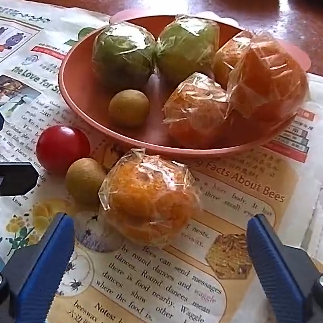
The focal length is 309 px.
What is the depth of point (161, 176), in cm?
12.9
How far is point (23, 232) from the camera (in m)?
0.147
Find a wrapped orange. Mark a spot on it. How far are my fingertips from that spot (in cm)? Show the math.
Where the fingertips would meet: pixel (162, 227), depth ~ 12.9 cm
Wrapped orange: pixel (148, 196), depth ~ 12.2 cm
Ahead = object depth - fingertip depth = 12.2 - 12.9 = -0.7 cm
Right of the fingertips ~ -0.6 cm
Down from the fingertips ~ -1.5 cm
Straight-line distance = sqrt(ahead**2 + right**2 + down**2) = sqrt((-0.7)**2 + (-0.6)**2 + (-1.5)**2) = 1.8 cm
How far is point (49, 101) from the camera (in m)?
0.208
